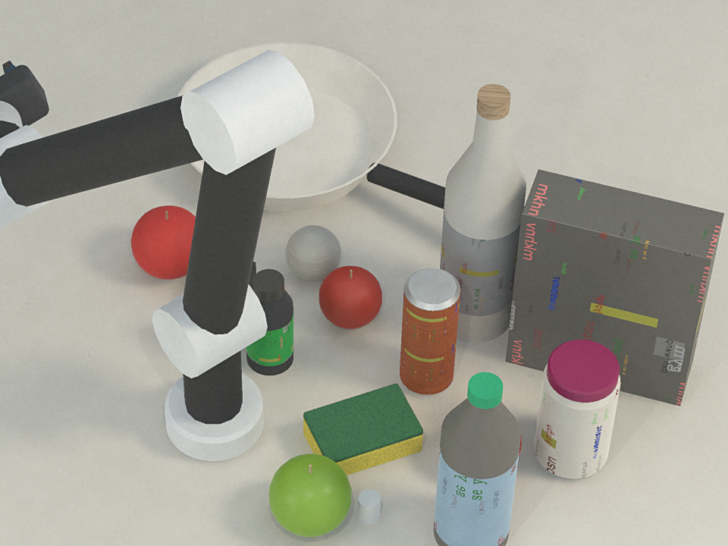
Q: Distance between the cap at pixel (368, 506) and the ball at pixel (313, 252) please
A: 30 centimeters
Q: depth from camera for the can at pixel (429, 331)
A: 198 centimeters
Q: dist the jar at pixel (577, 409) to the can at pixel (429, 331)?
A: 16 centimeters
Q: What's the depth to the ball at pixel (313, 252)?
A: 211 centimeters
